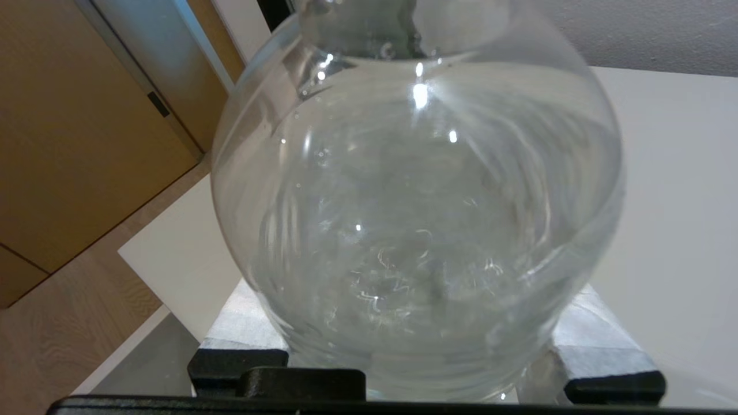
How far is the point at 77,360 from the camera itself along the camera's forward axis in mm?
1129

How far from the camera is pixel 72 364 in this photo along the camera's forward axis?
44.32 inches

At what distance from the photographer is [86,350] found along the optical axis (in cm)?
114.5
